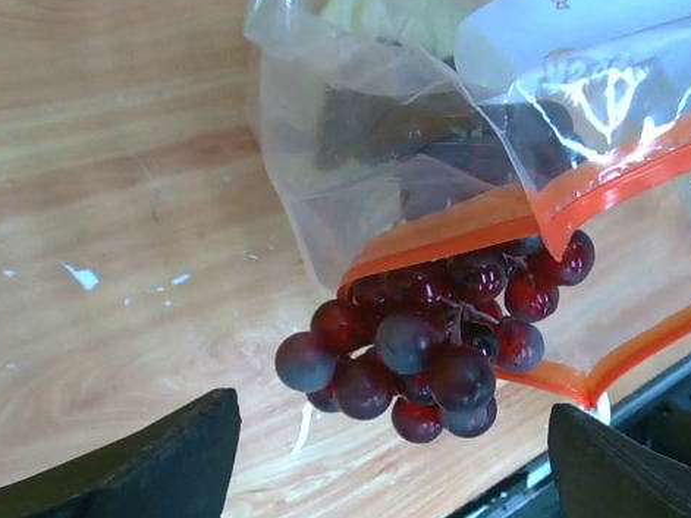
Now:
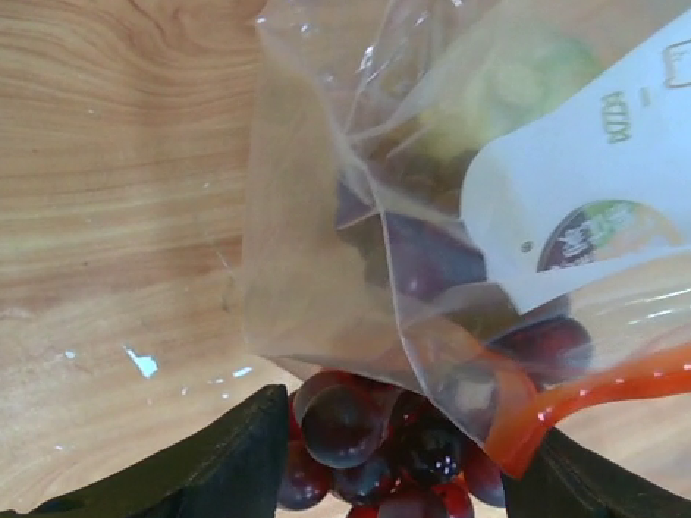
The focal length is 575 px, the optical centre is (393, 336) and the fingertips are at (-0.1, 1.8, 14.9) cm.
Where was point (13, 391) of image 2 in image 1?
out of view
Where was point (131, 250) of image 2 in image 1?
[56, 166]
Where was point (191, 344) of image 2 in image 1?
[128, 255]
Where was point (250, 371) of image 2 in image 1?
[188, 278]
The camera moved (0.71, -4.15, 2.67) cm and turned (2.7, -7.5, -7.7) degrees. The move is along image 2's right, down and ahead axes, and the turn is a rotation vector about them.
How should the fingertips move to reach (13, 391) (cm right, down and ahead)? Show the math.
Match in image 1: out of view, so can't triangulate
Depth by eye ≈ 22.5 cm
Right of the camera ≈ -15.1 cm
Down from the camera ≈ 2.2 cm
Offset = (right, down, depth) - fingertips = (-15.1, 2.2, 22.5) - (-0.1, 1.8, 14.9) = (-15.0, 0.4, 7.6) cm
Is that point where the fingertips would close? no
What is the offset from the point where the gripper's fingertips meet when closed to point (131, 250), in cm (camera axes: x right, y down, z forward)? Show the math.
Match in image 1: (56, 166)
Lens distortion: small
Corrected for the turn = (56, 166) rotated by (-2.7, 7.5, 7.7) degrees = (175, 169)
Parallax in y = 169 - 250 = -81 px
Pixels from centre = 169 - 336 = -167 px
Depth = (focal length · move down - pixels from centre · move ahead) / parallax = (575 · (-4.15) - (-167) · 2.67) / (-81) = (-2386.25 - (-445.89)) / (-81) = -1940.36 / (-81) = 24.0 cm
Right of the camera = (x - centre x) · depth / focal length = (131 - 393) · 24.0 / 575 = -10.9 cm
Down from the camera = (y - centre y) · depth / focal length = (250 - 336) · 24.0 / 575 = -3.6 cm
Offset = (right, down, depth) - fingertips = (-10.9, -3.6, 24.0) - (-0.1, 1.8, 14.9) = (-10.8, -5.4, 9.1) cm
Is that point where the fingertips would close? no
